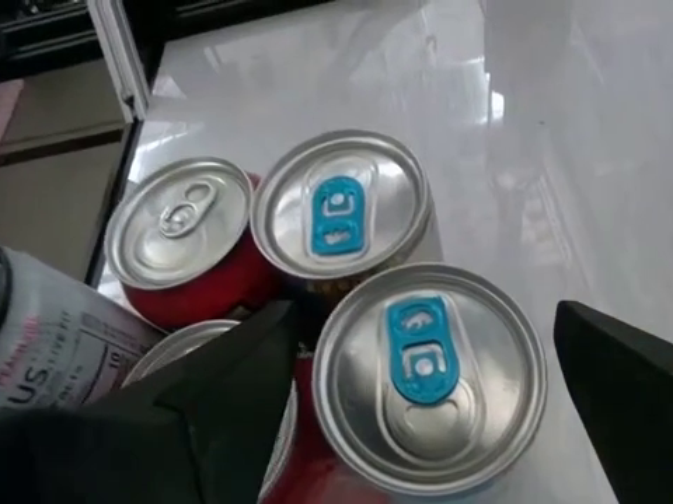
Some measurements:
Measure how far the blue-tabbed can at <425, 371> sits above or below the gripper's centerline in the wrist view. Answer in mm.
=> 5 millimeters down
If I'm looking through this camera, how far away is the blue-tabbed can at <425, 371> (mm)?
=> 100 millimeters
